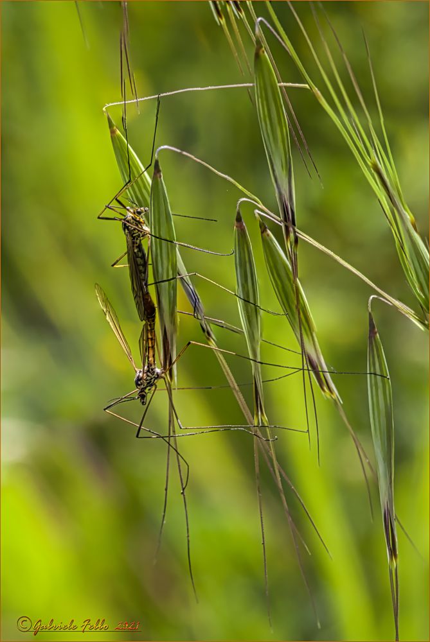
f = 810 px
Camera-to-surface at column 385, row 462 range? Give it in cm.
8.2 centimetres
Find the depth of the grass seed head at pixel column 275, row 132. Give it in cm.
7.8 centimetres
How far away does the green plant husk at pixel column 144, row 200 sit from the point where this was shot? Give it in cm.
9.4 centimetres
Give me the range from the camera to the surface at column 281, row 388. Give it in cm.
13.4 centimetres
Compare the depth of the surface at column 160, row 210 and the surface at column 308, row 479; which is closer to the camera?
the surface at column 160, row 210
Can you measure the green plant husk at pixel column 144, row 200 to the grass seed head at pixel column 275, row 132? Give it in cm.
2.2 centimetres
